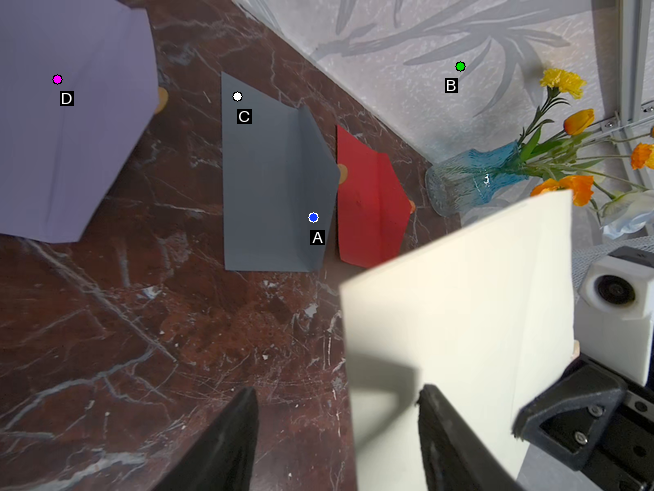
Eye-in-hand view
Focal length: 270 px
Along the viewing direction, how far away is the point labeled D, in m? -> 0.221
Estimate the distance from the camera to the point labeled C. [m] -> 0.337
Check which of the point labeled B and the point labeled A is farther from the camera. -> point labeled B
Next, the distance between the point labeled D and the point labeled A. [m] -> 0.252
